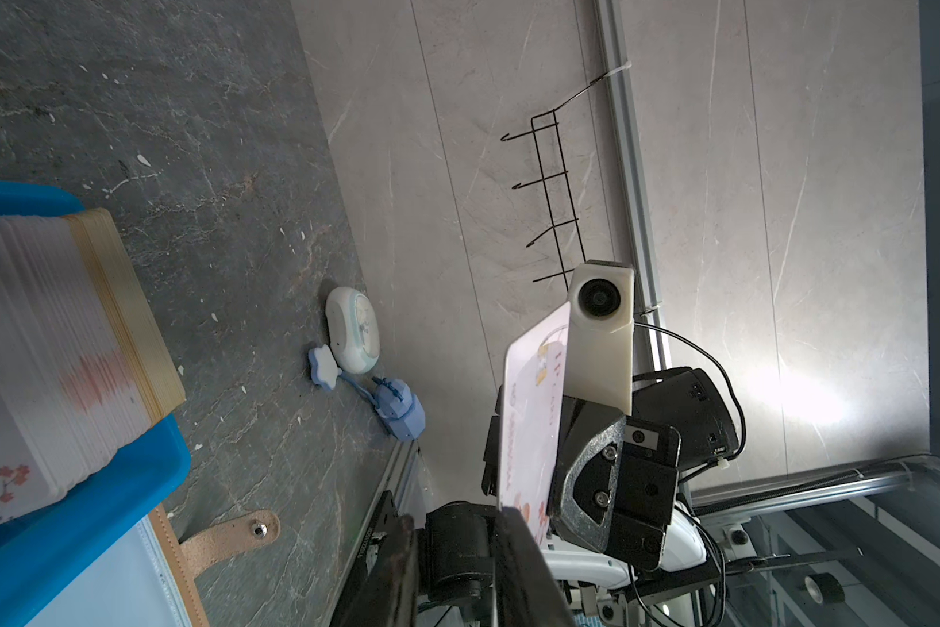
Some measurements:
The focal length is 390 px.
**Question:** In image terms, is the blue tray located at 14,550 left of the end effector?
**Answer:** Yes

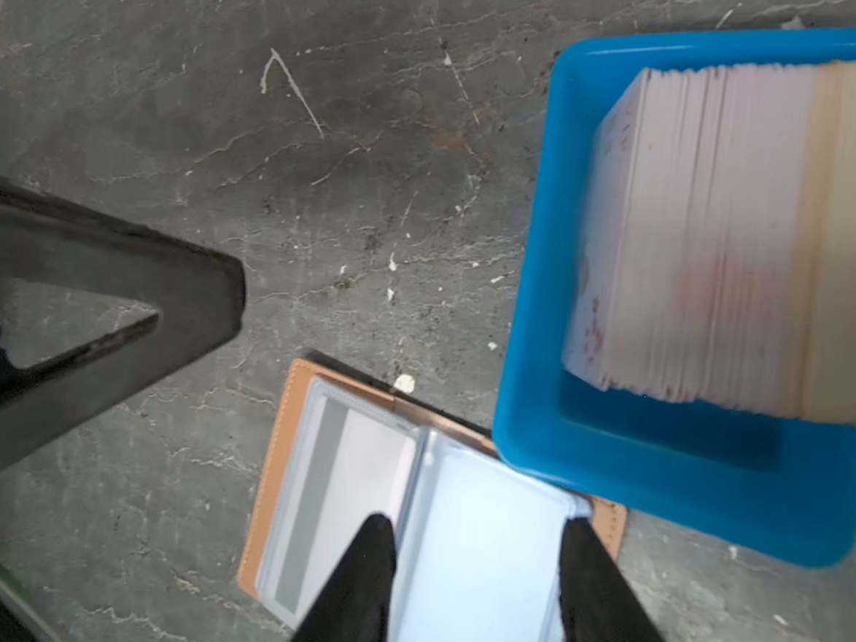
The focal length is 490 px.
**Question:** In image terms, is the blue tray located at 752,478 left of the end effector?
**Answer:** No

